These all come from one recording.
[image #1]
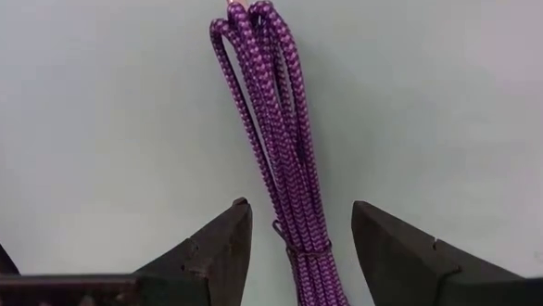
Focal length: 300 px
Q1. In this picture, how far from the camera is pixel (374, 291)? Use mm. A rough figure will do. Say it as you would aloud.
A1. Eighty-six millimetres

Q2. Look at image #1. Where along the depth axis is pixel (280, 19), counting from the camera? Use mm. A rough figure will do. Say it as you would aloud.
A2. Ninety-two millimetres

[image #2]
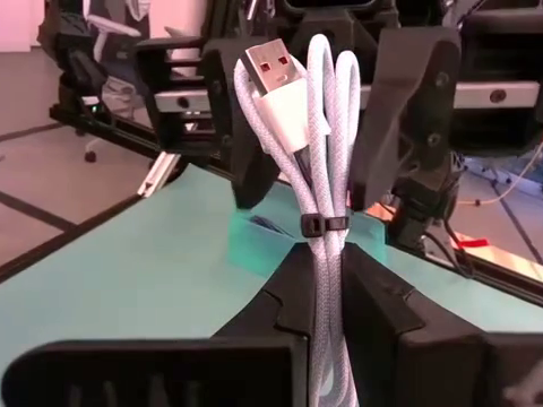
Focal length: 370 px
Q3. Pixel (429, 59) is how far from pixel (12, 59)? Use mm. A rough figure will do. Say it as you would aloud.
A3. Four thousand three hundred forty-six millimetres

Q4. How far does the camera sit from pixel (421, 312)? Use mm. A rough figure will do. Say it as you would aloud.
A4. Sixty-five millimetres

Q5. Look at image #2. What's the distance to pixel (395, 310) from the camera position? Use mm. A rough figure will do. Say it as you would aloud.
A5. Sixty-six millimetres

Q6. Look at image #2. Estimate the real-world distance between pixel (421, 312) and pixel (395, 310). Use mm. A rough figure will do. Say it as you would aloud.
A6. Five millimetres

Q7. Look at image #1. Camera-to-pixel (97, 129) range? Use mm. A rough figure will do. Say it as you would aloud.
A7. One hundred thirty-two millimetres

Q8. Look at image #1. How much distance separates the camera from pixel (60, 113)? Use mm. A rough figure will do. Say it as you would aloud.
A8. One hundred thirty-three millimetres

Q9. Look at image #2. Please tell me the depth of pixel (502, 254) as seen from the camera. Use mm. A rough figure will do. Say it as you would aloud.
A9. Six hundred twelve millimetres

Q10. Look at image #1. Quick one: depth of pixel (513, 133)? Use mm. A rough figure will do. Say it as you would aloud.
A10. One hundred three millimetres

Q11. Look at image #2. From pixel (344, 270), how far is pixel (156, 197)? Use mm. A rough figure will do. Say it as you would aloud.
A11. Four hundred sixty-five millimetres

